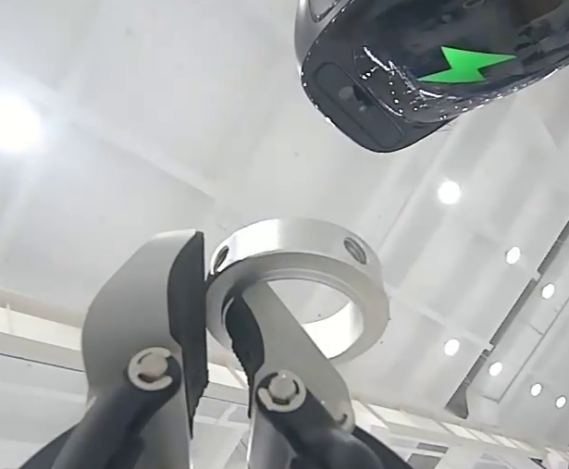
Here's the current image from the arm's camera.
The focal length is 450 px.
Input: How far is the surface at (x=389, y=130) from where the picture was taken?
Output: 0.40 m
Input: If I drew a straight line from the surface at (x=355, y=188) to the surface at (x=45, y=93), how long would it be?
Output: 4.17 m
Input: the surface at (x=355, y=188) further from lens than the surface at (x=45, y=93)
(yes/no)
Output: yes
